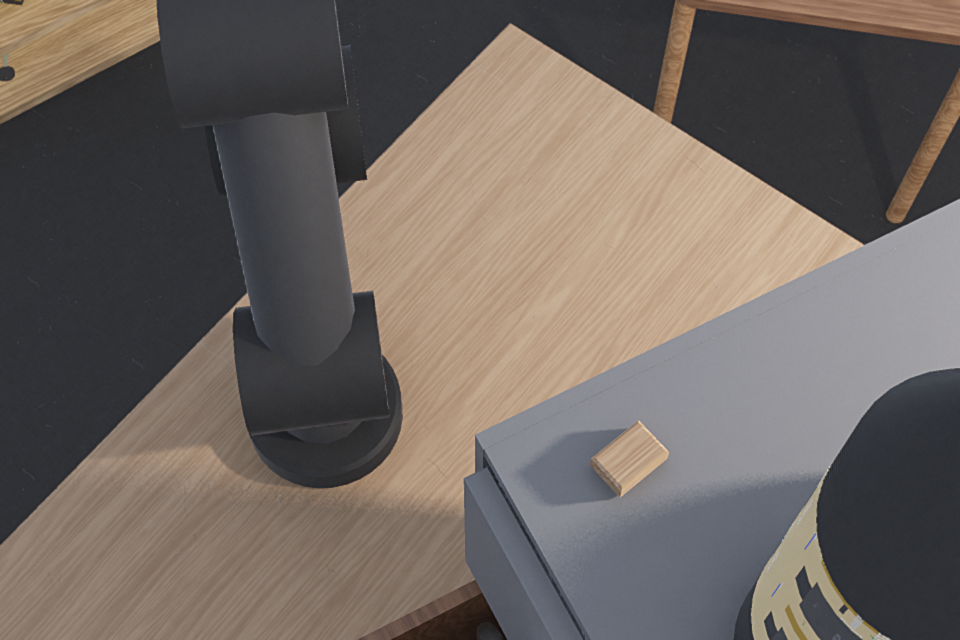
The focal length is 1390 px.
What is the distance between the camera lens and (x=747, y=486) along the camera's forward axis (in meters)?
0.584

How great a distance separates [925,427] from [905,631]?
6.8 cm

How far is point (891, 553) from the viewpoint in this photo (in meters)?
0.373

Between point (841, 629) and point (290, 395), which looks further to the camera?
point (290, 395)

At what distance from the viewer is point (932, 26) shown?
1.729 metres

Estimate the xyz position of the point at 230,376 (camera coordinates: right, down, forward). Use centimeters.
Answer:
(-21.5, 4.9, 120.0)

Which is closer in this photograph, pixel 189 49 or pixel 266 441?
pixel 189 49

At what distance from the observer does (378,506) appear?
1.148 metres

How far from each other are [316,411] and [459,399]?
174 mm

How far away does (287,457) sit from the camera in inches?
44.49

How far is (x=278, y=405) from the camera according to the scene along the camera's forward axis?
3.422ft

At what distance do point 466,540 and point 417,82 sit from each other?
1.655 metres

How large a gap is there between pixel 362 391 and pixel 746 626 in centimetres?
55.5

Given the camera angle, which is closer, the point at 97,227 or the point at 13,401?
the point at 13,401

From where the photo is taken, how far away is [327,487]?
3.773 ft

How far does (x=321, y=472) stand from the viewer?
1126mm

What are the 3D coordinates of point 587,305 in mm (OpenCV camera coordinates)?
(95, -13, 1232)
